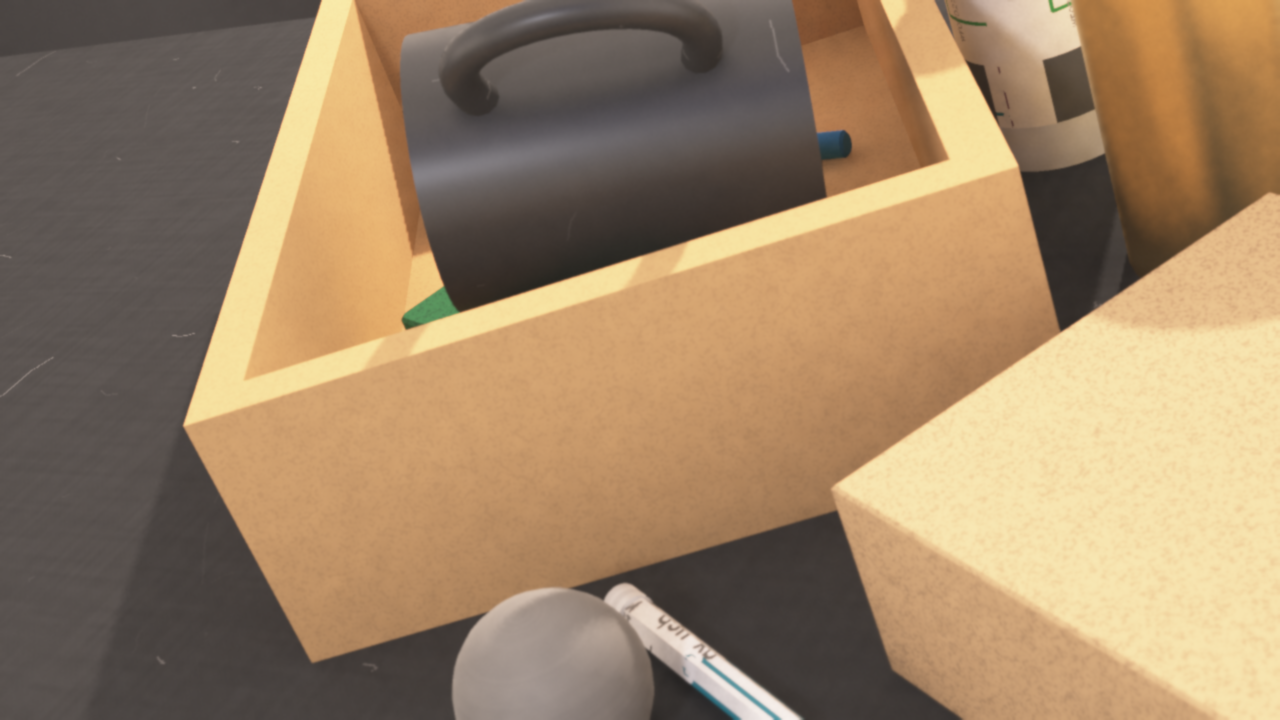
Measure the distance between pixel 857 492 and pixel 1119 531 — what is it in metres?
0.056

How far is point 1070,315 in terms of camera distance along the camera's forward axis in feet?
1.629

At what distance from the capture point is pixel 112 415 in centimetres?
63.4

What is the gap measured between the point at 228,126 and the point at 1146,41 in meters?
0.504

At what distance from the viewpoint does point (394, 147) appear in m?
0.678

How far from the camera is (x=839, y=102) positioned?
64.8 centimetres

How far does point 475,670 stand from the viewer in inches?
15.25

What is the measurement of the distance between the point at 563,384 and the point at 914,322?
8.2cm

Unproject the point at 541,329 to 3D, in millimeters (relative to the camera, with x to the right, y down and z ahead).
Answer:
(-22, -7, 430)

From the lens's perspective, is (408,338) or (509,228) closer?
(408,338)

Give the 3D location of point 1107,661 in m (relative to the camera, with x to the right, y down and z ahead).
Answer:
(0.078, 0.051, 0.316)

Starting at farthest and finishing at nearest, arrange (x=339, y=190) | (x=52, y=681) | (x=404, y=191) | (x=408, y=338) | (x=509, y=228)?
(x=404, y=191)
(x=339, y=190)
(x=52, y=681)
(x=509, y=228)
(x=408, y=338)

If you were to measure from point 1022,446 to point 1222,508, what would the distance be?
0.046 meters

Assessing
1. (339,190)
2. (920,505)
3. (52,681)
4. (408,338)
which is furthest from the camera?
(339,190)

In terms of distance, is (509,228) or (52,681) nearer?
(509,228)

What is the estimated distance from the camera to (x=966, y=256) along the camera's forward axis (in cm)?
42.4

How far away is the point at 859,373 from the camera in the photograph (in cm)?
43.9

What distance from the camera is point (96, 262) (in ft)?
2.488

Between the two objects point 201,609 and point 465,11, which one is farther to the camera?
point 465,11

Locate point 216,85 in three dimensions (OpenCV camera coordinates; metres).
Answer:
(-0.203, -0.132, 0.903)

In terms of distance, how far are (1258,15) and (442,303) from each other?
238 mm

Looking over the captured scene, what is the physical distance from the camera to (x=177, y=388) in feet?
2.086

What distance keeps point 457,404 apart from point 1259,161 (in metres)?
0.200
